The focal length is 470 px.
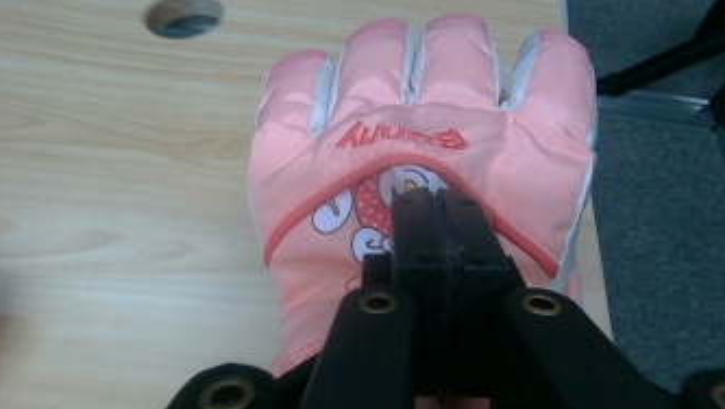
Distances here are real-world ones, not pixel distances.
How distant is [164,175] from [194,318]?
8.0 centimetres

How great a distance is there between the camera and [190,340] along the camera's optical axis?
19.3 cm

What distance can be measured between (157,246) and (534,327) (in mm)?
190

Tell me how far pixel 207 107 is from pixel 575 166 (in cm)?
20.3

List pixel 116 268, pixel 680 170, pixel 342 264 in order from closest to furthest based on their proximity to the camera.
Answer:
pixel 342 264 < pixel 116 268 < pixel 680 170

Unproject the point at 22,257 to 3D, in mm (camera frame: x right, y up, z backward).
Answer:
(-150, -24, -213)

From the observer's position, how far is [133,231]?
0.221m

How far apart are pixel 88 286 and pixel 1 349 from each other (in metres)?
0.037

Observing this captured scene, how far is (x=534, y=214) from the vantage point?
12.6 cm

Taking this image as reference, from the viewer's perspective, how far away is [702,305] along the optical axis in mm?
838

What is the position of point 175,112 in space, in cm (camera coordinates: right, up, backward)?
(-10.2, 5.1, -26.4)

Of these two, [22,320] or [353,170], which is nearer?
[353,170]

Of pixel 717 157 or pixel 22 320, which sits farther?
pixel 717 157

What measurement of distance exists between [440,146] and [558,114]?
0.038 meters

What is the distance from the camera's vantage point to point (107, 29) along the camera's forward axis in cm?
30.3

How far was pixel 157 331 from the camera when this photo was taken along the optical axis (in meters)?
0.195

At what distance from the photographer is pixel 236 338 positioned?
194mm

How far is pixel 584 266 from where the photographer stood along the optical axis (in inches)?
8.39

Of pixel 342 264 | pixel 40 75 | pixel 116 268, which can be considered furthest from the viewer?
pixel 40 75

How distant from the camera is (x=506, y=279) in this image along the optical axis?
7.8 cm

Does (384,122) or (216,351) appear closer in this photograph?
(384,122)

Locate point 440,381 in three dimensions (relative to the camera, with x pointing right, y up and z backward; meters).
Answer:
(0.014, -0.032, -0.085)

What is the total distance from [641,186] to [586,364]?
1.091 meters
